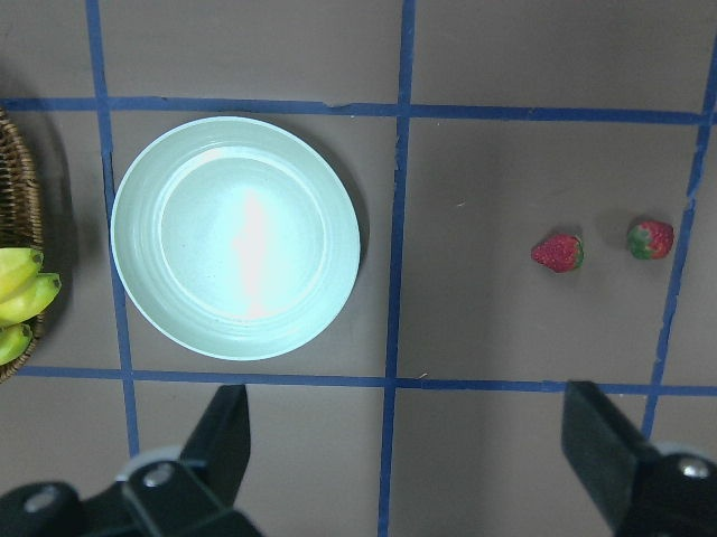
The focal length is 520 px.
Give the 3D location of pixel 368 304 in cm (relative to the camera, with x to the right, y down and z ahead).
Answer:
(0.1, 3.3, 45.2)

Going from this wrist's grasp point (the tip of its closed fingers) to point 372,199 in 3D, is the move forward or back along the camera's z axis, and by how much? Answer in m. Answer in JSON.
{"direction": "forward", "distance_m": 0.269}

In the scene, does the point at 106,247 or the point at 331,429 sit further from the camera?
the point at 331,429

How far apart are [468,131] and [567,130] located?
78 mm

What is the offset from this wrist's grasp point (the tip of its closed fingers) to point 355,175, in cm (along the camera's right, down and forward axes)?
(-2.1, -11.3, 26.5)

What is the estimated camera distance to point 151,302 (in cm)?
43.1

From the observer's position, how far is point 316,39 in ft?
1.305

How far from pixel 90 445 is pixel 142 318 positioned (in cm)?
14.4

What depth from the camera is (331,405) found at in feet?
1.566

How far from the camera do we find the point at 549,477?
49.5cm

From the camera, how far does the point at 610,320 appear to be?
454 millimetres

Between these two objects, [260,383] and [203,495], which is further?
[260,383]

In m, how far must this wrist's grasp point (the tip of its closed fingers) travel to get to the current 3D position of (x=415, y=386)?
0.321

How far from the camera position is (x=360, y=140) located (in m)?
0.417

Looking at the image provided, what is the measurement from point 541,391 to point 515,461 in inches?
2.97

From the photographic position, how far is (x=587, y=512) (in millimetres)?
505

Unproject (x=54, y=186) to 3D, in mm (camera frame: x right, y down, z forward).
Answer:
(-257, -66, 429)

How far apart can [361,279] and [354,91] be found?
0.152 m

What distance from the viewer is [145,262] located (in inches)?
16.87

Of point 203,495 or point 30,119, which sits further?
point 30,119

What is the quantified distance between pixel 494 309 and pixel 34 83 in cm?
41.4

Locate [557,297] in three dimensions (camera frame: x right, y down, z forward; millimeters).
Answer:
(162, 26, 449)

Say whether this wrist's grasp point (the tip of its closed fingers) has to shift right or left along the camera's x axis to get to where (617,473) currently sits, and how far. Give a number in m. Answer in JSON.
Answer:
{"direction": "right", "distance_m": 0.042}

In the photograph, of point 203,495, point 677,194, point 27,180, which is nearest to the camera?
point 203,495

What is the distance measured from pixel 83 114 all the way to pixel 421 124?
0.878 feet

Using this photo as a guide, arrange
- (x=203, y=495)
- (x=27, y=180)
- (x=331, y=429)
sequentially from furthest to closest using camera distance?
(x=331, y=429) > (x=27, y=180) > (x=203, y=495)

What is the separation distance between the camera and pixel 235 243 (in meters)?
0.432
